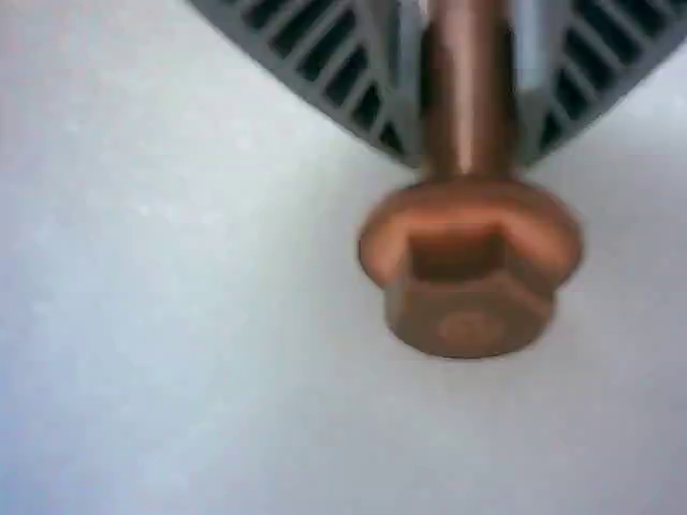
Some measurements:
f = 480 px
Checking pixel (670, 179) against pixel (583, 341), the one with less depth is pixel (670, 179).
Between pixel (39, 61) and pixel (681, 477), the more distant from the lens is pixel (681, 477).
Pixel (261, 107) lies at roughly 10.3 centimetres from the camera.
